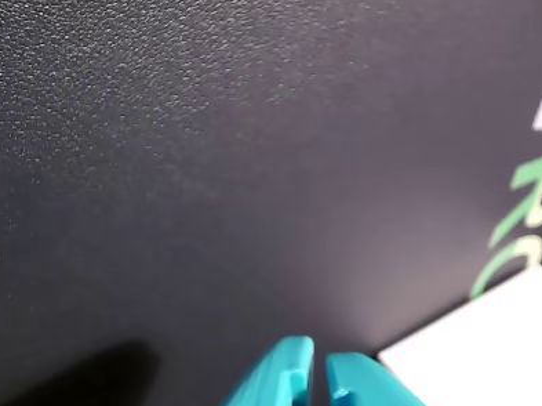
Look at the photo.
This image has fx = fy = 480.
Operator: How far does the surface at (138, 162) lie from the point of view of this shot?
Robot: approx. 116 millimetres
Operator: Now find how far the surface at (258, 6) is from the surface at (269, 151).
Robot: approx. 37 millimetres
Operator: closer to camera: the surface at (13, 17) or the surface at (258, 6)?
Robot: the surface at (13, 17)
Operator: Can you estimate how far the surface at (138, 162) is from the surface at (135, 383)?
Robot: approx. 76 millimetres
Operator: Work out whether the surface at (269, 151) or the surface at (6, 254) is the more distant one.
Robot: the surface at (269, 151)
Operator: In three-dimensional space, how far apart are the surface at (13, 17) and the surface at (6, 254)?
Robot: approx. 50 millimetres
